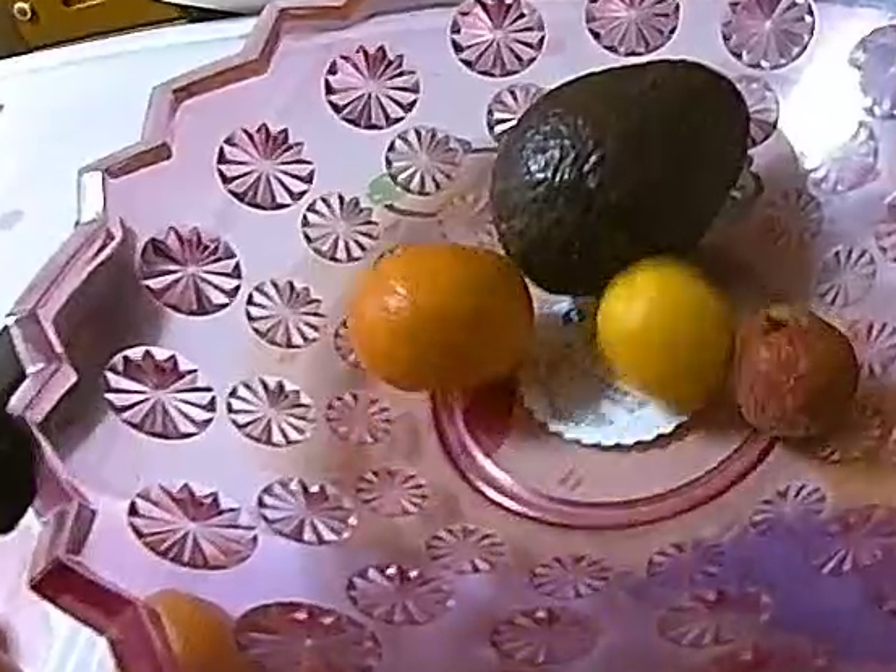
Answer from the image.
Reading the picture like a line of English text, which of the small reddish fruit near (797, 366) or the dark avocado would you reach last? The small reddish fruit
Sliding the small reddish fruit near (797, 366) toward the dark avocado? Push it left or right, as the camera sees it? Left
If the image is revealed gradually from the bottom up, which of the small reddish fruit near (797, 366) or the dark avocado appears last? The dark avocado
To spot the pink scalloped plate near (266, 499) near the beginning of an edge-to-edge sweep of the photo, should the sweep begin at the left or right edge? Left
